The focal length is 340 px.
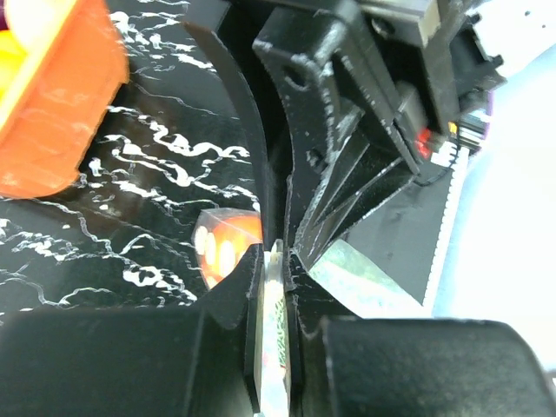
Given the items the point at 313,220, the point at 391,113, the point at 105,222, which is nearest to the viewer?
the point at 391,113

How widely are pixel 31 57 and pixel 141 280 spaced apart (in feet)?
0.82

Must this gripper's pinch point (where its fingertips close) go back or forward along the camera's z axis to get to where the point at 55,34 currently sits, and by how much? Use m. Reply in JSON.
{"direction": "forward", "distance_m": 0.122}

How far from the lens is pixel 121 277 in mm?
402

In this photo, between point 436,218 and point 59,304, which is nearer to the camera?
point 59,304

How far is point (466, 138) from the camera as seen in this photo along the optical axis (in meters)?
0.47

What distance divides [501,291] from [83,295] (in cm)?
52.5

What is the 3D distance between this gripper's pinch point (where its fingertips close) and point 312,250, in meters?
0.02

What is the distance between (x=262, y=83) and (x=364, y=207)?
8.1 cm

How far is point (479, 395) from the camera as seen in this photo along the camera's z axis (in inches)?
1.18

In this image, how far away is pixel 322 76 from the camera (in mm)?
81

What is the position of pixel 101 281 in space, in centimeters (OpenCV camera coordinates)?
(-21.1, 8.2, 39.9)

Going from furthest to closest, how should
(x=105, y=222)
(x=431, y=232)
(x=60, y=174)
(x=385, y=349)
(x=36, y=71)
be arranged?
(x=431, y=232)
(x=105, y=222)
(x=60, y=174)
(x=36, y=71)
(x=385, y=349)

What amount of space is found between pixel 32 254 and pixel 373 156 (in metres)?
0.42

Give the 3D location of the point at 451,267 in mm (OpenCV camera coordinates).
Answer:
(225, 73, 440)

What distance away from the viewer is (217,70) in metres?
0.12

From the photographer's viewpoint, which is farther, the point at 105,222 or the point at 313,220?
the point at 105,222

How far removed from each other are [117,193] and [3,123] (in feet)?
0.56

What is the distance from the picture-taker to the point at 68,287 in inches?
15.53

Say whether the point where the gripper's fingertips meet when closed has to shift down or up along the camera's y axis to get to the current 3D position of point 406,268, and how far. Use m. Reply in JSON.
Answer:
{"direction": "down", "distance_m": 0.053}

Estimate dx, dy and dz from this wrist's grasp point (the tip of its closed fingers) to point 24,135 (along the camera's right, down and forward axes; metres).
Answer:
(-0.218, -0.085, 0.140)

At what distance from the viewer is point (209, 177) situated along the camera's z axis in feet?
1.42

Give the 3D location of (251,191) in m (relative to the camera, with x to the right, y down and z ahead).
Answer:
(-0.036, -0.026, 0.434)

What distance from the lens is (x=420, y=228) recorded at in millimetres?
443

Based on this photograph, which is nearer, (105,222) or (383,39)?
(383,39)

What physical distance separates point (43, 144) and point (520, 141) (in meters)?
0.60

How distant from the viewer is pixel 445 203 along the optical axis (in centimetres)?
45.3
